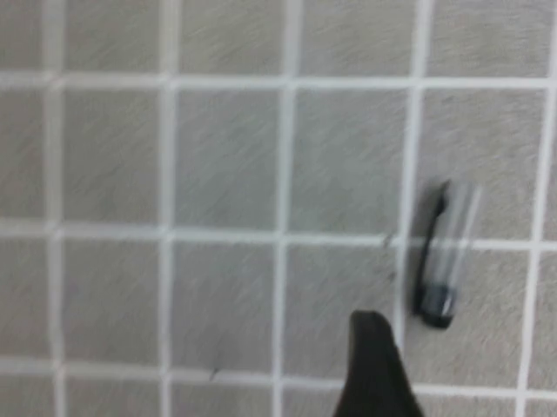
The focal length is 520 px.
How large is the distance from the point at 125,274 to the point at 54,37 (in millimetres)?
67

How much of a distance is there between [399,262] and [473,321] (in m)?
0.024

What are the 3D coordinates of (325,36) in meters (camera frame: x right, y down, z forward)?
(0.013, -0.045, 0.132)

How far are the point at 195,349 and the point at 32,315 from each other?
50mm

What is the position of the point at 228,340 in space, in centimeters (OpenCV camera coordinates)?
(-1.3, 3.5, 14.6)

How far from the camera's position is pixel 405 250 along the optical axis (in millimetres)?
138

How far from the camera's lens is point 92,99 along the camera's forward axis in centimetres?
14.4

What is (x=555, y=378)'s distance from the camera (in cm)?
13.6

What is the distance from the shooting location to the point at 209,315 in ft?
0.480

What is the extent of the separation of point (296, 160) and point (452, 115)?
0.040 metres

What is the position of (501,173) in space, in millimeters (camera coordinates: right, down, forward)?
(56, -10, 131)

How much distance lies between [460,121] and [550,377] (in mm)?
70

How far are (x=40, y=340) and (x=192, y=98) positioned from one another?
0.276ft

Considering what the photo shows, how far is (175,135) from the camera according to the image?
14.2cm

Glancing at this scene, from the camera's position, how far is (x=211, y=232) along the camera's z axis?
143 millimetres

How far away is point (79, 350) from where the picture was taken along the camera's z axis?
0.504 ft

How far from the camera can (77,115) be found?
145 millimetres

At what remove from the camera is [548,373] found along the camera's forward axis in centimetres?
13.6
